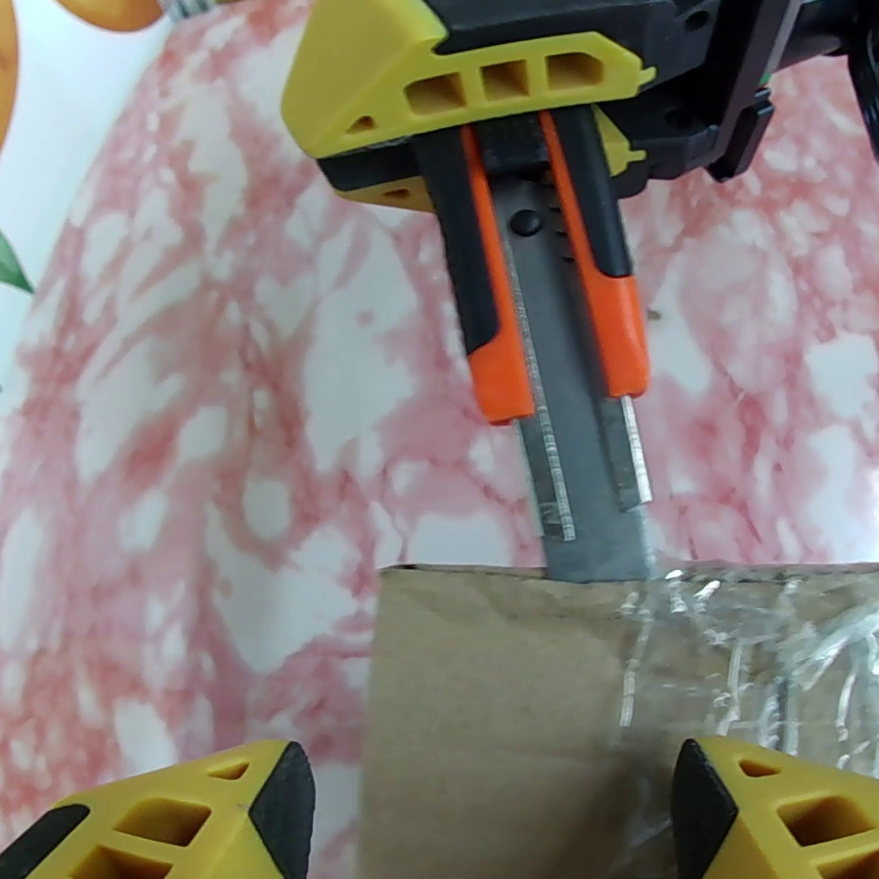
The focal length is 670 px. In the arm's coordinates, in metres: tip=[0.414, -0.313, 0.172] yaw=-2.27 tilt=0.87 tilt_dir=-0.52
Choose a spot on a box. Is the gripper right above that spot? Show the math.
Box: pixel (505, 727)
Going straight down, the gripper lands at: (472, 745)
Offset right in the picture ≈ 0.006 m
Offset up in the picture ≈ 0.004 m
Picture right, in the arm's axes = (cos(yaw), sin(yaw)) = (cos(-2.27), sin(-2.27)) = (-0.644, -0.765)
Picture up, in the arm's axes = (-sin(yaw), cos(yaw)) = (0.765, -0.644)
Move = offset right × picture right + offset up × picture up = 0.006 × (-0.644, -0.765) + 0.004 × (0.765, -0.644) = (-0.001, -0.007) m
Goal = tip + move = (0.414, -0.313) + (-0.001, -0.007) = (0.413, -0.320) m
Distance to move = √((-0.001)² + (-0.007)²) = 0.007 m
Lined up (within 0.02 m)? 0.007 < 0.02, so yes
